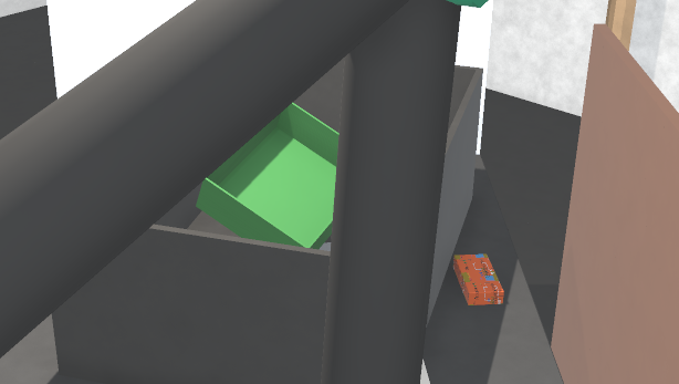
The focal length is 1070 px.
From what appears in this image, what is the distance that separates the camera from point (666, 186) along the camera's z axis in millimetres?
1420

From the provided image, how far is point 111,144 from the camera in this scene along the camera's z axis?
20.48 inches

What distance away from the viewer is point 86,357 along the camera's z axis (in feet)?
4.112

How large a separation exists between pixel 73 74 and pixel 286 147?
18.96 inches

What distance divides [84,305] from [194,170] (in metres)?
0.707

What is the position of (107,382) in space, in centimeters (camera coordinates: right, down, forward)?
(-27.1, 22.3, 126.2)

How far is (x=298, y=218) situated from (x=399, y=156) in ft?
2.412

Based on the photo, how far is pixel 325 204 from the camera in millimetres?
1510

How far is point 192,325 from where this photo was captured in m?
1.191

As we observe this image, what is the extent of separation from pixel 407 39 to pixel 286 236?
2.256 feet

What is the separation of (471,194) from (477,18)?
321 millimetres

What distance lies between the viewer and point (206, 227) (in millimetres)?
1597

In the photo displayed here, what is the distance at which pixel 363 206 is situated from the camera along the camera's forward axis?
0.774m

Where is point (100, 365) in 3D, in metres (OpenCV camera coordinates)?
(-0.279, 0.202, 1.253)

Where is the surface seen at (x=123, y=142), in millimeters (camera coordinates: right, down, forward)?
(-105, -24, 524)

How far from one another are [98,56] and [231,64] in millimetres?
1297

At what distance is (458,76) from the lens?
1.610 meters

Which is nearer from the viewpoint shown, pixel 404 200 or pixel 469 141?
pixel 404 200

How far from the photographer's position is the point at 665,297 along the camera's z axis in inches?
56.07
